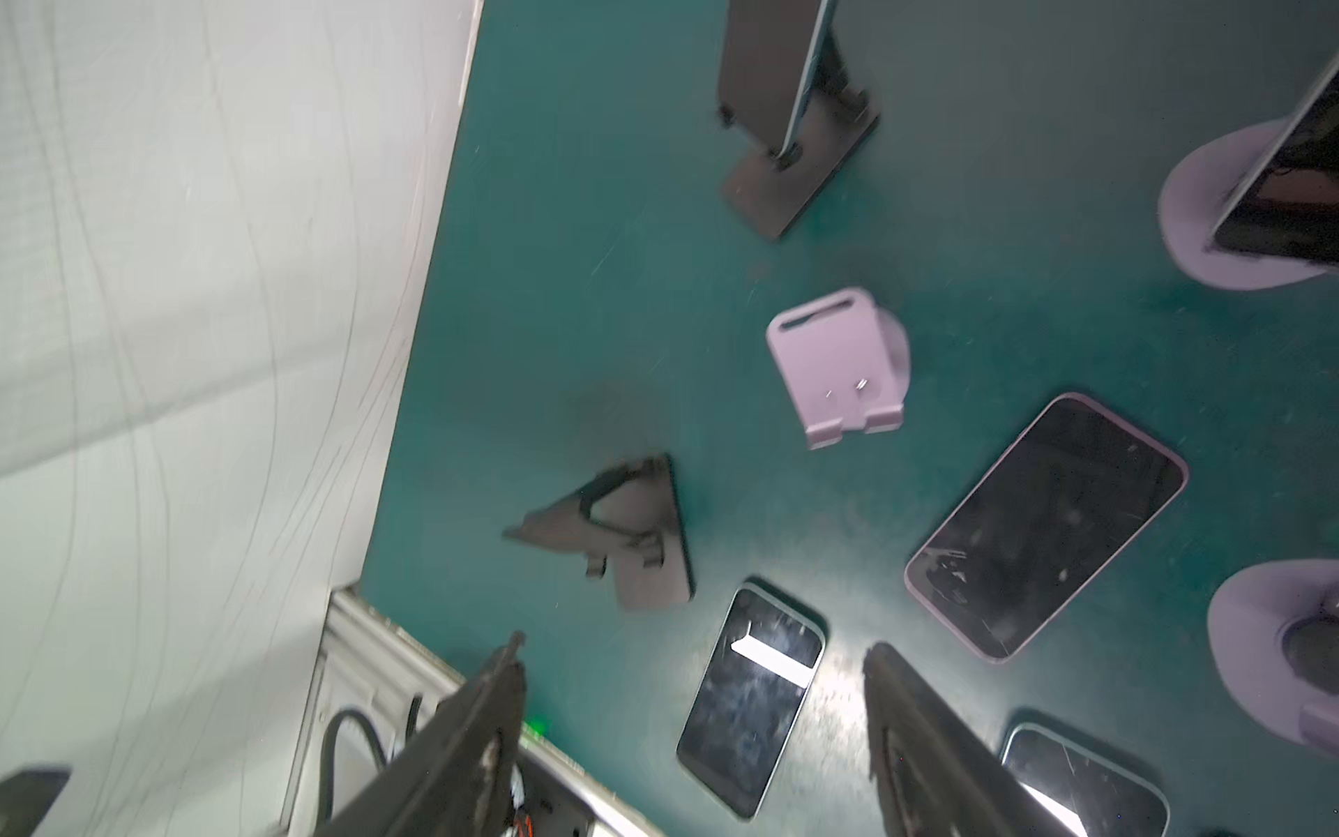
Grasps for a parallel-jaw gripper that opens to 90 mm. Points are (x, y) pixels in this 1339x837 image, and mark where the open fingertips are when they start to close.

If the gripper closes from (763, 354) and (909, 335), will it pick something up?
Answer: Yes

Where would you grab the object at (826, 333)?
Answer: [[763, 379], [905, 316]]

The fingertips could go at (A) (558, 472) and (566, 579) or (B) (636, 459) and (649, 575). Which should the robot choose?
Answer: A

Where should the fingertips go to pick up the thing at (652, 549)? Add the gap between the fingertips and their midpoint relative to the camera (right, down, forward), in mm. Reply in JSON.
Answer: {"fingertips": [[568, 486], [576, 559]], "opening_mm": 46, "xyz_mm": [-82, 76, 321]}

